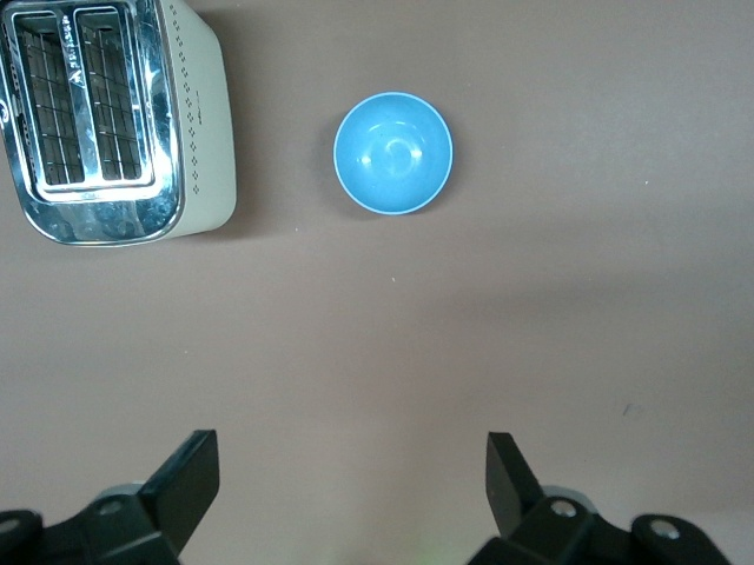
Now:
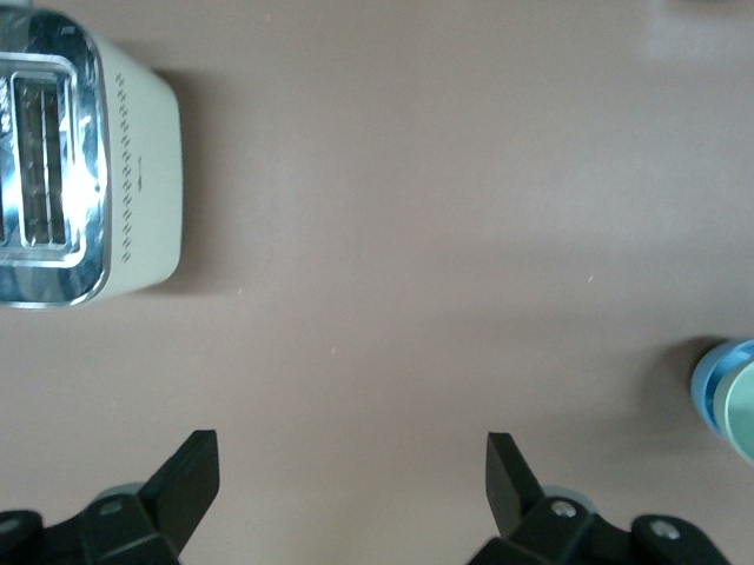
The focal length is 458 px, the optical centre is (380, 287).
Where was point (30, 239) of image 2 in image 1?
[106, 177]
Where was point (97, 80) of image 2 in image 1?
[155, 8]
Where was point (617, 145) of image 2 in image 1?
[666, 39]
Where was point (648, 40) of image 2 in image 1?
out of view
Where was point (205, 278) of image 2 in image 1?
[261, 218]
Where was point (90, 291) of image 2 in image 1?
[166, 224]
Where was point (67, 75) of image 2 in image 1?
[126, 5]
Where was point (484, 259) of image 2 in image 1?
[536, 172]
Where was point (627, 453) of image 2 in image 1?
[691, 356]
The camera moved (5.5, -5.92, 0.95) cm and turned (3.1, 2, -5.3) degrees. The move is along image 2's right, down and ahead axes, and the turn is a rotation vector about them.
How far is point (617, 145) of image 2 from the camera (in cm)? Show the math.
Same point in image 1: (666, 39)
Lens distortion: small
With the camera's turn undone = (666, 39) rotated by (-3.1, -2, 5.3) degrees = (657, 100)
Parallax in y = 100 - 145 = -45 px
Pixels from centre = 100 - 287 = -187 px
Depth = (focal length * move down - pixels from centre * move ahead) / parallax = (458 * (-5.92) - (-187) * 0.95) / (-45) = (-2711.36 - (-177.65)) / (-45) = -2533.71 / (-45) = 56.3 cm
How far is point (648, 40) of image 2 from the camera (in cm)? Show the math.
Same point in image 1: out of view, so can't triangulate
Depth ~ 54.1 cm
